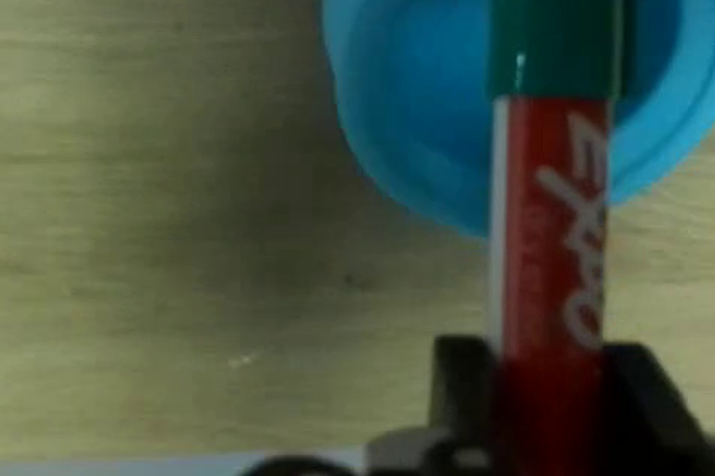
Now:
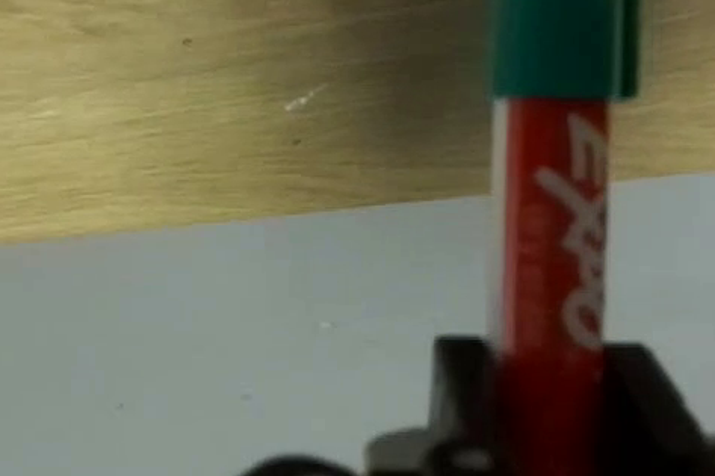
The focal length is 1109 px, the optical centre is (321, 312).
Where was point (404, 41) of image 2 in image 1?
[336, 320]
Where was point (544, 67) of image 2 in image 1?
moved
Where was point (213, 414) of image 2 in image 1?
out of view
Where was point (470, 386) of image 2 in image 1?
on the gripper
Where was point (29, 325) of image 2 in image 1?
out of view
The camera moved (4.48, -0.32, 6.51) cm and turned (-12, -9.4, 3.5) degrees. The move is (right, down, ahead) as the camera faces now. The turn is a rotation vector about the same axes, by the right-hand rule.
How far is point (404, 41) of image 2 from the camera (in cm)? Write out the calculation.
Same point in image 1: (336, 320)
Lens distortion: small
Without the rotation = (336, 320) rotated by (12, 9.4, -3.5) degrees = (516, 76)
Disparity in x = 516 - 404 = 112 px
Pixels from centre = 516 - 321 = 195 px
Depth = (focal length · move right - pixels from centre · move ahead) / disparity = (1109 · 4.48 - 195 · 6.51) / 112 = (4968.32 - 1269.45) / 112 = 3698.87 / 112 = 33.0 cm
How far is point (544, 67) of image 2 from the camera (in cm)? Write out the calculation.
Same point in image 1: it moved, so can't triangulate
Estimated depth ≈ 15.4 cm
